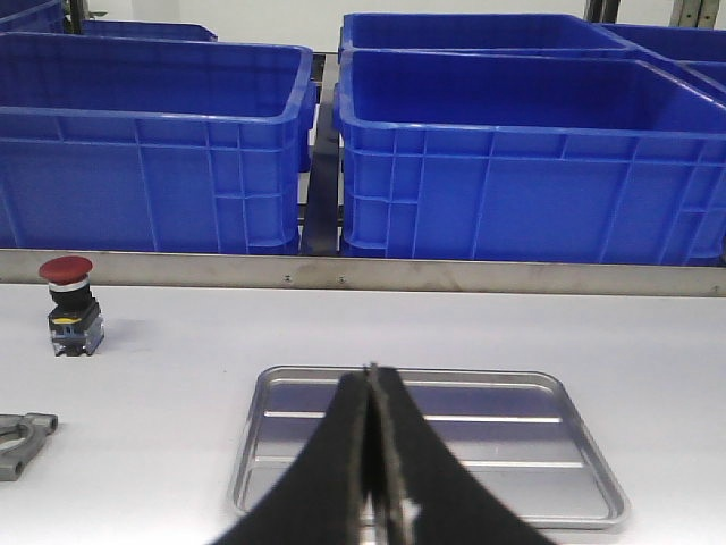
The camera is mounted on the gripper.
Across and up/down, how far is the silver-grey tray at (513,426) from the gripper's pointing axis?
Right: 10.6cm, down: 18.3cm
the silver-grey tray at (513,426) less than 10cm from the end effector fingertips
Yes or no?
No
